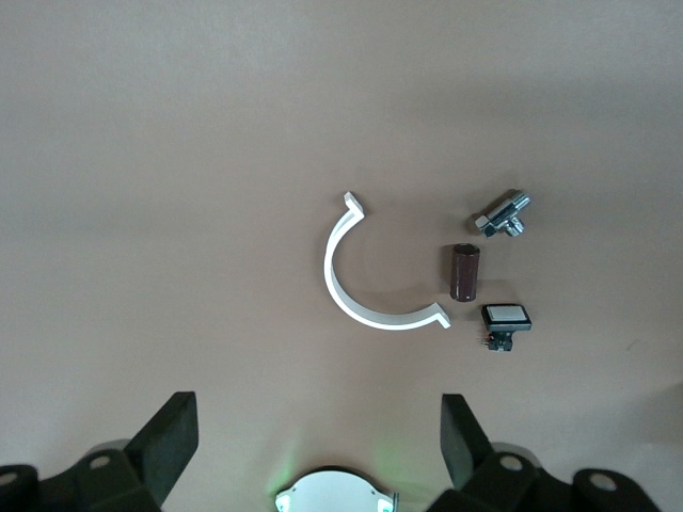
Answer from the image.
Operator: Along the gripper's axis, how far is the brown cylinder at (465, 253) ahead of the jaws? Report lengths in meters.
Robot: I'd say 0.290 m.
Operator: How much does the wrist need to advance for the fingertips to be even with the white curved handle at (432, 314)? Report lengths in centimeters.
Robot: Roughly 32.2 cm ahead of the tips.
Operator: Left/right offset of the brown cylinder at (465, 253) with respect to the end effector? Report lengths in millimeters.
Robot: Roughly 141 mm right for the brown cylinder at (465, 253).
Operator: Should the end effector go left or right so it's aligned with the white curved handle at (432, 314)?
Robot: I'm going with right.
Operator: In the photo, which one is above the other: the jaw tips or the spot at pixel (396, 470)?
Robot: In the photo, the jaw tips are above the spot at pixel (396, 470).
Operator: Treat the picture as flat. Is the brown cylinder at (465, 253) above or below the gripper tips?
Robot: In the picture, the brown cylinder at (465, 253) is above the gripper tips.
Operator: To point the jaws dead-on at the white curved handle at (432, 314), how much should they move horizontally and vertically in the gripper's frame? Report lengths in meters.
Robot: The sideways and vertical offset from the gripper's axis to the white curved handle at (432, 314) is 0.113 m right and 0.029 m down.
